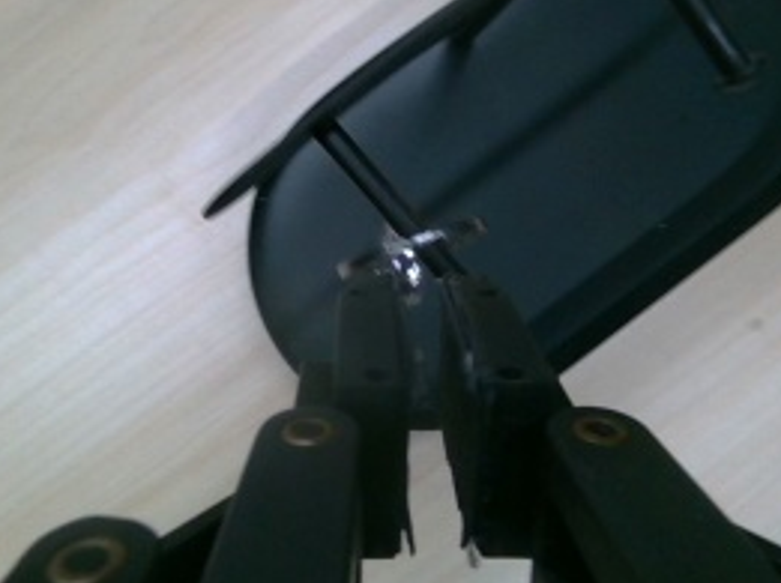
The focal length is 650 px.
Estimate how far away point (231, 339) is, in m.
0.29
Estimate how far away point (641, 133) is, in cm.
30.0
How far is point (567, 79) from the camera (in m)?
0.30
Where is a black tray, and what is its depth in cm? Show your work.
Position in the image: (564, 130)
Opposite edges: (453, 4), (666, 289)
Size in the image = √((666 − 453)² + (289 − 4)²) = 356 px
Real size ≈ 16.4 cm
Distance = focal length × real size ÷ size in the image = 650 × 16.4 ÷ 356 = 29.9 cm
